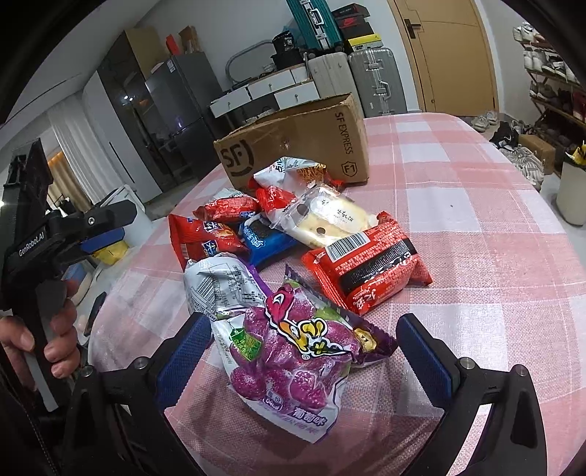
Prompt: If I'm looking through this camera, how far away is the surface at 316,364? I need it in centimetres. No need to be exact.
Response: 10 cm

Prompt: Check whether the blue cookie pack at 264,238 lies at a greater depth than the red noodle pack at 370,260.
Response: Yes

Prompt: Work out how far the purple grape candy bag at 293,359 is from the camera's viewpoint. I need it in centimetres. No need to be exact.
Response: 10 cm

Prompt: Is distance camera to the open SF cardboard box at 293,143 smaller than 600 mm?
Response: Yes

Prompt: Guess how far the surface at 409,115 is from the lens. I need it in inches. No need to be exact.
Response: 19 in

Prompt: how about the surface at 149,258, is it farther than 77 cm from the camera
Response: No

